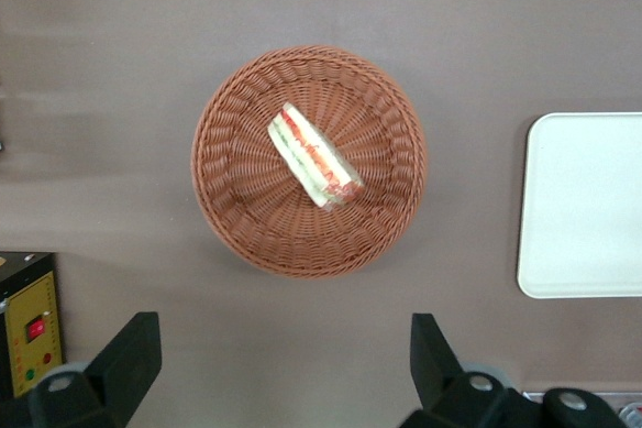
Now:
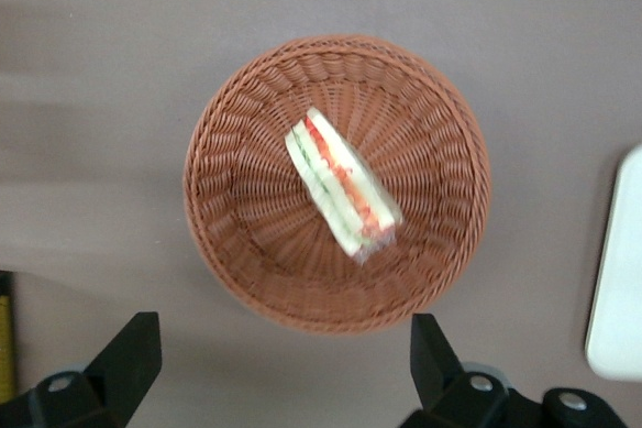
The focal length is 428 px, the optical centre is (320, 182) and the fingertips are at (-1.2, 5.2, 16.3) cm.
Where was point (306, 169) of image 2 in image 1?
[285, 149]
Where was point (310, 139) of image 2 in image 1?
[286, 126]
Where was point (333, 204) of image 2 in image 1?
[306, 172]
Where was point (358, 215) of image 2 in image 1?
[324, 178]
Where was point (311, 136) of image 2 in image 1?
[287, 124]
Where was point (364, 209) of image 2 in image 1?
[328, 173]
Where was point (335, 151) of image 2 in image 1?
[306, 133]
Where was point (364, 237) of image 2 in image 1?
[330, 193]
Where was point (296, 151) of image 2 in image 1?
[276, 136]
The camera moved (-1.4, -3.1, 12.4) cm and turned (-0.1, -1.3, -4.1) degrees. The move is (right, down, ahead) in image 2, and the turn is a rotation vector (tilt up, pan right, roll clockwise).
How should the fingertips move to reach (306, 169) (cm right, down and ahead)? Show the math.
Same point in image 1: (285, 149)
Lens distortion: small
With the camera's turn undone = (285, 149) rotated by (0.1, 1.3, 4.1) degrees = (297, 146)
Parallax in y = 146 - 169 = -23 px
Pixels from centre = 146 - 182 = -36 px
Depth = (focal length * move down - pixels from centre * move ahead) / parallax = (428 * (-3.1) - (-36) * 12.4) / (-23) = (-1326.8 - (-446.4)) / (-23) = -880.4 / (-23) = 38.3 cm
Right of the camera = (x - centre x) * depth / focal length = (306 - 320) * 38.3 / 428 = -1.3 cm
Down from the camera = (y - centre y) * depth / focal length = (169 - 182) * 38.3 / 428 = -1.2 cm
Offset = (right, down, depth) - fingertips = (-1.3, -1.2, 38.3) - (-1.2, 5.2, 16.3) = (-0.1, -6.4, 22.0) cm
Would closing now pinch that exact spot? no
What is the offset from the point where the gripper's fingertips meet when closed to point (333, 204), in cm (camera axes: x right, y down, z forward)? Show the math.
Same point in image 1: (306, 172)
Lens distortion: small
With the camera's turn undone = (306, 172) rotated by (0.1, 1.3, 4.1) degrees = (316, 171)
Parallax in y = 171 - 204 = -33 px
Pixels from centre = 171 - 182 = -11 px
Depth = (focal length * move down - pixels from centre * move ahead) / parallax = (428 * (-3.1) - (-11) * 12.4) / (-33) = (-1326.8 - (-136.4)) / (-33) = -1190.4 / (-33) = 36.1 cm
Right of the camera = (x - centre x) * depth / focal length = (333 - 320) * 36.1 / 428 = 1.1 cm
Down from the camera = (y - centre y) * depth / focal length = (204 - 182) * 36.1 / 428 = 1.9 cm
Offset = (right, down, depth) - fingertips = (1.1, 1.9, 36.1) - (-1.2, 5.2, 16.3) = (2.3, -3.3, 19.8) cm
Would closing now pinch that exact spot? no
